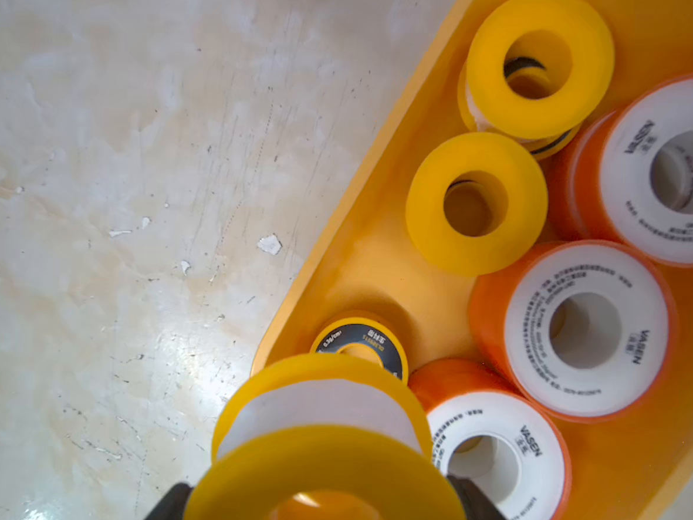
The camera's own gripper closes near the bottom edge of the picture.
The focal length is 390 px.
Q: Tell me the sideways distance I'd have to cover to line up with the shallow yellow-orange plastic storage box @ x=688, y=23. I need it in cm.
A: 14.2 cm to the right
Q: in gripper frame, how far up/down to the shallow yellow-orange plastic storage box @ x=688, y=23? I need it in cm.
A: 10.3 cm up
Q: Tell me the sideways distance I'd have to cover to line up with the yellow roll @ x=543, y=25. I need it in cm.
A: 9.4 cm to the right
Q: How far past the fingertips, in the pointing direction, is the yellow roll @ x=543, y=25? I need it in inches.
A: approx. 5.3 in
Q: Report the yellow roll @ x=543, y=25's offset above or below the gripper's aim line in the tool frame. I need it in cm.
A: 10.3 cm up
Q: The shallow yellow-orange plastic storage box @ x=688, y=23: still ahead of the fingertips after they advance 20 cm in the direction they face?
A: no
